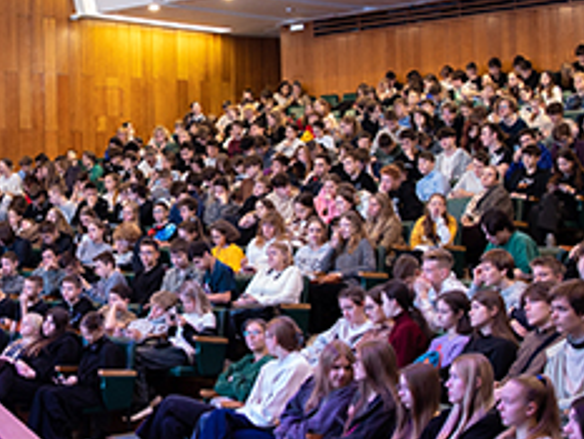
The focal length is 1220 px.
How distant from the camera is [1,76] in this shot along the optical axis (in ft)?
47.8

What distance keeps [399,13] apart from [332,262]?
30.7ft

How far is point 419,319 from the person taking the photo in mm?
5627

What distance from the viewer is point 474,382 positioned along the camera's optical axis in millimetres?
4229

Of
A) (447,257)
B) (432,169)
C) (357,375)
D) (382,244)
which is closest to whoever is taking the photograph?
(357,375)

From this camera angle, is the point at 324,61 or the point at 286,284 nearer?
the point at 286,284

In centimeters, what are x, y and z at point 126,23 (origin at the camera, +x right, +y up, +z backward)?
(-219, 259, -1604)

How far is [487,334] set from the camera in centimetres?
499

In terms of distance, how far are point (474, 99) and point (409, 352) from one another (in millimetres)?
7472

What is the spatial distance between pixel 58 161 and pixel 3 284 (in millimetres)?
5422

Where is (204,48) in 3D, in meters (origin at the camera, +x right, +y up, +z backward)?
(-1.26, 2.42, -17.39)

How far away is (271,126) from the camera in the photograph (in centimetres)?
1348

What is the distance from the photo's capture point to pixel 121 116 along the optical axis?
1607 cm

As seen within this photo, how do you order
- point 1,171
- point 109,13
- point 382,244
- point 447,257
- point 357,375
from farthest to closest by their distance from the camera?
point 109,13, point 1,171, point 382,244, point 447,257, point 357,375

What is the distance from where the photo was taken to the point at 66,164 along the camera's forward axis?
13.2m

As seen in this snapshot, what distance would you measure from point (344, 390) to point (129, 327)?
7.49 ft

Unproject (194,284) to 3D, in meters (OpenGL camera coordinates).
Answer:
(-0.55, -0.36, -6.79)

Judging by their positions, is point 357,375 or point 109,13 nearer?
point 357,375

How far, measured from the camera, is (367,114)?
509 inches

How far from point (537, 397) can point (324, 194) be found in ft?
14.3

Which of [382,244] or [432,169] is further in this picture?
[432,169]

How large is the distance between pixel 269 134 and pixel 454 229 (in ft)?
18.7

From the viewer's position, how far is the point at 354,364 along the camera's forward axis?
186 inches
